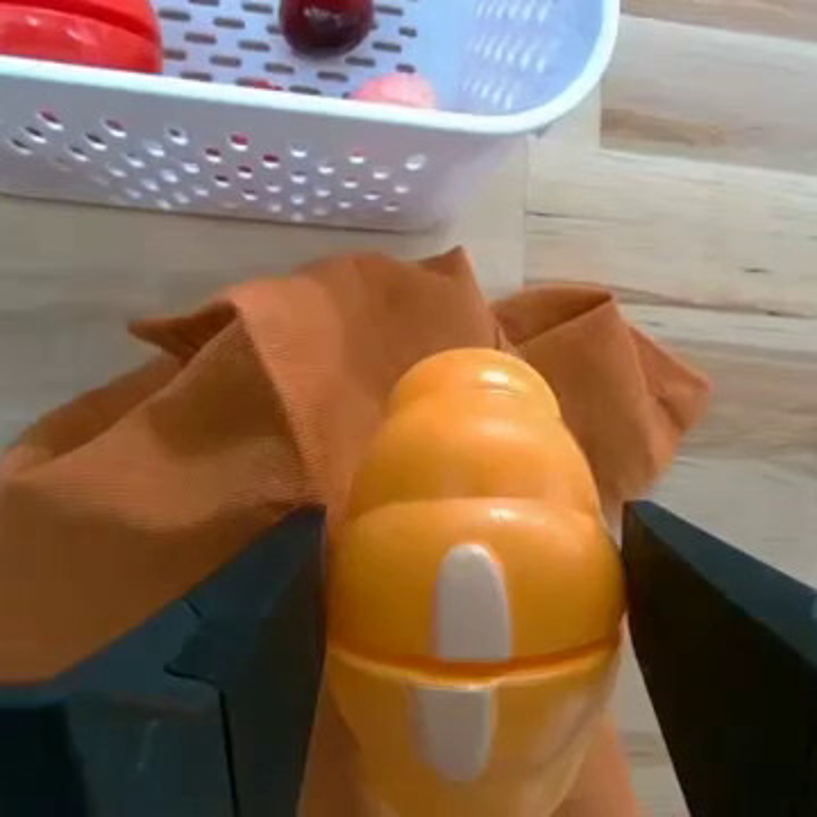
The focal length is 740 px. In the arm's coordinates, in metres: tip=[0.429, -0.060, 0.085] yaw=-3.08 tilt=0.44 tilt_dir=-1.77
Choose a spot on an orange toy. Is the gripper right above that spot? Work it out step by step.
Orange toy: at (473, 557)
Where the gripper would land: (486, 533)
Error right in the picture ≈ -0.006 m
Error up in the picture ≈ -0.001 m
Picture right, in the arm's axes = (cos(yaw), sin(yaw)) = (cos(-3.08), sin(-3.08)) = (-0.998, -0.062)
Picture up, in the arm's axes = (-sin(yaw), cos(yaw)) = (0.062, -0.998)
Move = error right · picture right + error up · picture up = -0.006 · (-0.998, -0.062) + (-0.001) · (0.062, -0.998) = (0.006, 0.001) m
Target = tip + move = (0.429, -0.060) + (0.006, 0.001) = (0.435, -0.059) m
Distance to move = √(0.006² + 0.001²) = 0.006 m
Lined up (within 0.02 m)? 0.006 < 0.02, so yes
